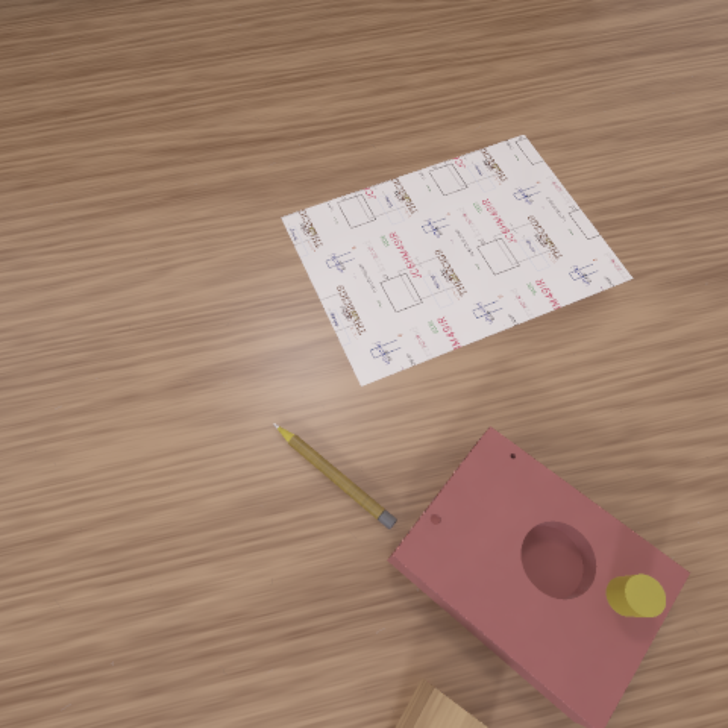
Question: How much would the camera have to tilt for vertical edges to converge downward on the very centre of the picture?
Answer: 24 degrees

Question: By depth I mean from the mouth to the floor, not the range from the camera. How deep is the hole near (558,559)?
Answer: 2.4 cm

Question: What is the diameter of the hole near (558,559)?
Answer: 5.4 cm

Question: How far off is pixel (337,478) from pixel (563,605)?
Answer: 19.0 cm

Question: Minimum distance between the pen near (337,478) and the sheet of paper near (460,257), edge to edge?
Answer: 7.4 cm

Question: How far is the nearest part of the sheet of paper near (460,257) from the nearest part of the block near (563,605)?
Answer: 8.7 cm

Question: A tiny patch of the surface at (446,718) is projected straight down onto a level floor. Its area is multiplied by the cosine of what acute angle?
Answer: 0 degrees

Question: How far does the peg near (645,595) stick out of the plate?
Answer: 2.9 cm

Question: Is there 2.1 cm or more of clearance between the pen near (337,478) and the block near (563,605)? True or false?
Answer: False

